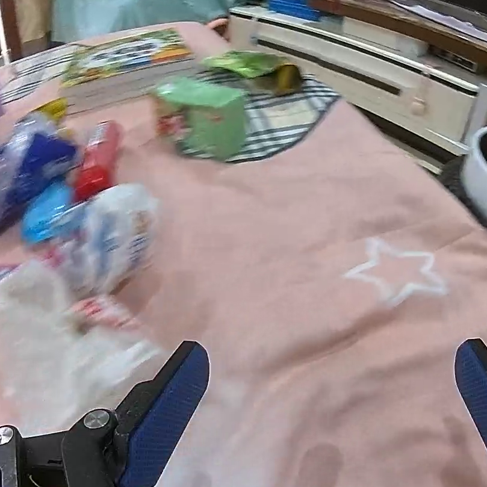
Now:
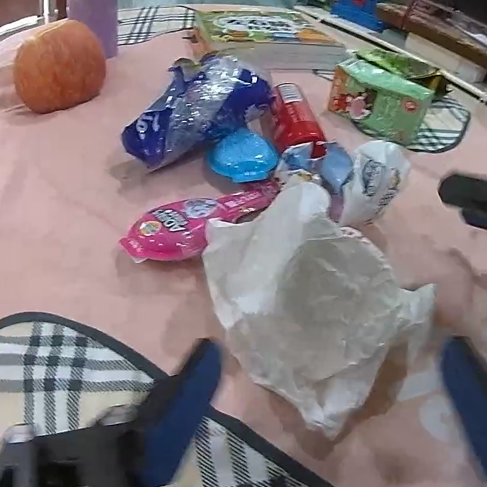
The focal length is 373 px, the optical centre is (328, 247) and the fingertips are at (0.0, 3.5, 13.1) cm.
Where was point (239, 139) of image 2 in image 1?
[48, 196]
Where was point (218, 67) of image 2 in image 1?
[17, 135]
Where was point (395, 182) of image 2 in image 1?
[143, 225]
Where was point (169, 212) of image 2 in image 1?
out of view
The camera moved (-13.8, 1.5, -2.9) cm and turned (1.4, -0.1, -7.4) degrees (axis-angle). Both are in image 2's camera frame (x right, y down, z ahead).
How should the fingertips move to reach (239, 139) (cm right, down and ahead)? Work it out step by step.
In image 1: (48, 196)
Lens distortion: too large to triangulate
Estimated depth: about 24.0 cm
Right of the camera: about -6.0 cm
Down from the camera: about -7.3 cm
Offset = (right, down, depth) - fingertips = (-6.0, -7.3, 24.0) - (0.0, 3.5, 13.1) = (-6.0, -10.8, 10.9) cm
Between the fingers? no
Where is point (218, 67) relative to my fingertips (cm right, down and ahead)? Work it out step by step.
In image 1: (17, 135)
Lens distortion: too large to triangulate
Estimated depth: about 21.8 cm
Right of the camera: about -7.2 cm
Down from the camera: about -11.9 cm
Offset = (right, down, depth) - fingertips = (-7.2, -11.9, 21.8) - (0.0, 3.5, 13.1) = (-7.2, -15.4, 8.7) cm
Between the fingers? no
